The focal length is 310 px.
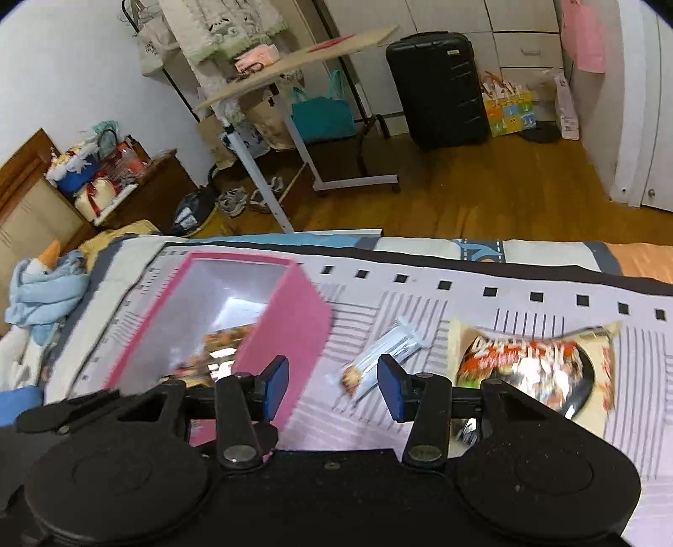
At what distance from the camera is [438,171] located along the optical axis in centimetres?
118.9

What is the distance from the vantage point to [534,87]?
996 mm

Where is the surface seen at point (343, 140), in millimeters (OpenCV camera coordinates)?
(54, -706, 1339)

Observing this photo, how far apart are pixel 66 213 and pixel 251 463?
1.450 metres

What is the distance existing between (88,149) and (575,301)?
155.8 cm

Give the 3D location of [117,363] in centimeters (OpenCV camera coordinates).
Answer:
(-27.4, 9.1, 32.7)

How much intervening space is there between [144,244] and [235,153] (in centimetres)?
100.2

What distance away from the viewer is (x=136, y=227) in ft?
3.283

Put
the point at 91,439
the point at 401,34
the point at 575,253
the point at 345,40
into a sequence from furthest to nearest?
1. the point at 401,34
2. the point at 345,40
3. the point at 575,253
4. the point at 91,439

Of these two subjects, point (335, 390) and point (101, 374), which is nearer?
point (335, 390)

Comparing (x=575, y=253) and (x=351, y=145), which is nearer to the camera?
(x=575, y=253)

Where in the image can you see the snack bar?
(370, 362)

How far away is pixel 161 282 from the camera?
0.603 meters

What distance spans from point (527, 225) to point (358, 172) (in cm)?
76.1

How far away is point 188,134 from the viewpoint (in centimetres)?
154.0

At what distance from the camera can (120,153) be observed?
109.5 centimetres

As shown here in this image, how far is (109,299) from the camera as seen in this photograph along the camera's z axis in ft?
2.258

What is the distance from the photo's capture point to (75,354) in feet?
1.999
